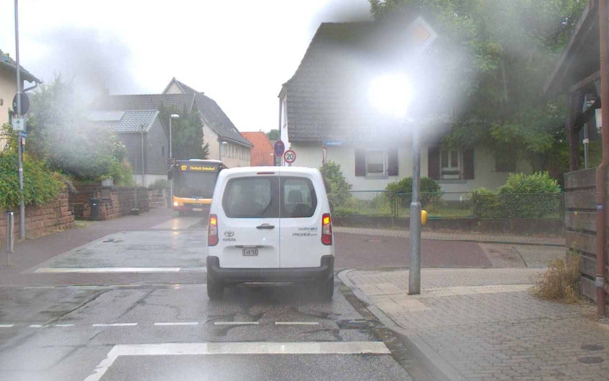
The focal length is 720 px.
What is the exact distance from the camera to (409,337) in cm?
713

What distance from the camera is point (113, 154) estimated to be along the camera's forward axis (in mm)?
37565

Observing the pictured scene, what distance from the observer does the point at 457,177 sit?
3473 centimetres

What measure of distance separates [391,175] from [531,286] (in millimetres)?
24229

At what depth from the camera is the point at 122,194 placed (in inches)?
1391

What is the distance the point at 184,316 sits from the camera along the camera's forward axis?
931cm

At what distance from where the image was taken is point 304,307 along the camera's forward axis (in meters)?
9.48

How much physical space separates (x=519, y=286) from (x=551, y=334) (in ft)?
11.7

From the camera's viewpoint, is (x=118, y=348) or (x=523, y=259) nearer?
(x=118, y=348)

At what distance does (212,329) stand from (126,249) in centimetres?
955

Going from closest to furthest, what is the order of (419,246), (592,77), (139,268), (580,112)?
1. (592,77)
2. (580,112)
3. (139,268)
4. (419,246)

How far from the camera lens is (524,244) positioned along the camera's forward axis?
67.0 ft

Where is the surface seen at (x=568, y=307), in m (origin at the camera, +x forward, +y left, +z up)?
(8.25, -2.99, -1.26)

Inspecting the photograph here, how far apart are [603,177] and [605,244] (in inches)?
25.8

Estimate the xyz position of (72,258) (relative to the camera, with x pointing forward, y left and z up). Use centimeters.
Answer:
(1527, 496, -138)

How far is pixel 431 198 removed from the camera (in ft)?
97.0

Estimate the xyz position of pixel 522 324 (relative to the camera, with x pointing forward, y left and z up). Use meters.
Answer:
(7.58, -2.27, -1.33)

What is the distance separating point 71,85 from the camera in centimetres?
4169

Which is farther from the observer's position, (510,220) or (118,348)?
(510,220)

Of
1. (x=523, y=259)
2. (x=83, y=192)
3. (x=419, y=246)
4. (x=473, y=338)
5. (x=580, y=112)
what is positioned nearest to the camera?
(x=473, y=338)

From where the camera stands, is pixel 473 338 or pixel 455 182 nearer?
pixel 473 338

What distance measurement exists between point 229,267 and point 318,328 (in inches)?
55.4

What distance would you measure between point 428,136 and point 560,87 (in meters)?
24.7
